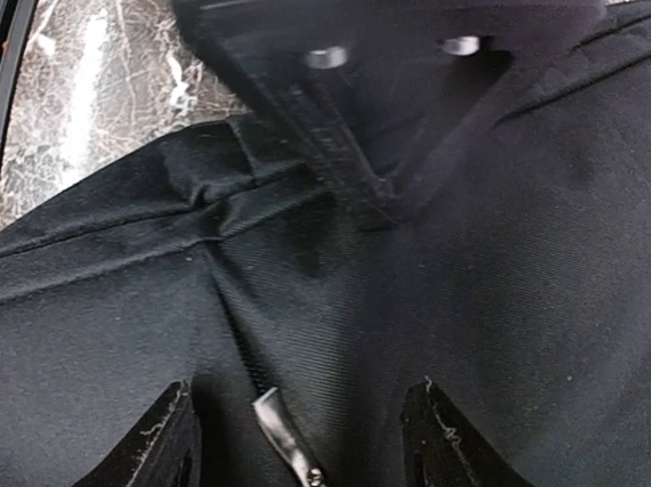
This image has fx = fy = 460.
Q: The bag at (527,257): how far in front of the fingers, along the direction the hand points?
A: approx. 0.044m
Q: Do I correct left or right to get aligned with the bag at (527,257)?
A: right
